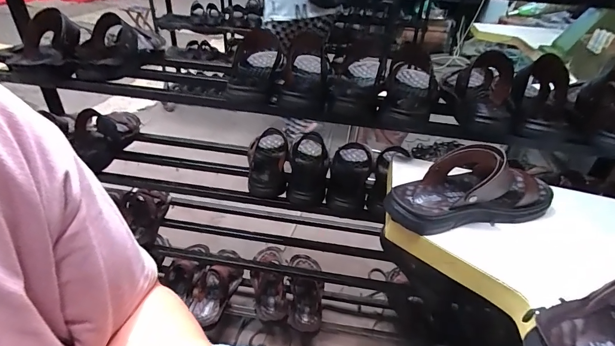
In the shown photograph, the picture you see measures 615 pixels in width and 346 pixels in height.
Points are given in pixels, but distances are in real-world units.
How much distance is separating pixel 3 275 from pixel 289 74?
592 millimetres

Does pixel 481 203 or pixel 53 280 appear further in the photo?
pixel 481 203

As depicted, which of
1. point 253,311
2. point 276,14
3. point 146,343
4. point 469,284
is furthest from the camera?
point 276,14

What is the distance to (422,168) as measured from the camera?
0.619 meters

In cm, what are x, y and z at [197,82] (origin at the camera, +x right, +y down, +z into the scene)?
(-24.0, -19.8, 74.1)

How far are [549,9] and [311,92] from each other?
1055mm

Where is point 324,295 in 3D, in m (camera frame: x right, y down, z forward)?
(0.054, 0.392, 1.089)

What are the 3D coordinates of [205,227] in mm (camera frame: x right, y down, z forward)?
(-304, 162, 1013)

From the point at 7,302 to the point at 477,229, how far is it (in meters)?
0.516

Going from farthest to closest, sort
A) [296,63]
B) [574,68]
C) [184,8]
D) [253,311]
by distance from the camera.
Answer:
1. [184,8]
2. [574,68]
3. [253,311]
4. [296,63]

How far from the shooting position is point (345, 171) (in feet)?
2.864

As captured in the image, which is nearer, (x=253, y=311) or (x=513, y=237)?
(x=513, y=237)

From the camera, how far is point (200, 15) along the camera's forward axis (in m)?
2.040

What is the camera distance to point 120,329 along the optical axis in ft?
0.974

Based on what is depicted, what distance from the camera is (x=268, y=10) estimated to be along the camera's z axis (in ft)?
4.998

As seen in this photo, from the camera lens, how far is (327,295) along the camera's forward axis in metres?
1.090

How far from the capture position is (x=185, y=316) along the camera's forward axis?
13.33 inches

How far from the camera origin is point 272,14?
1509 millimetres

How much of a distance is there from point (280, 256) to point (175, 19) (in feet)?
5.043

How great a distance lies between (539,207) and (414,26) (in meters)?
2.348

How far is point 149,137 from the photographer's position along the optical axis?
956 mm

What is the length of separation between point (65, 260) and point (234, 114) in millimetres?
2339

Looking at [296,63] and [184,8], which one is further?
[184,8]
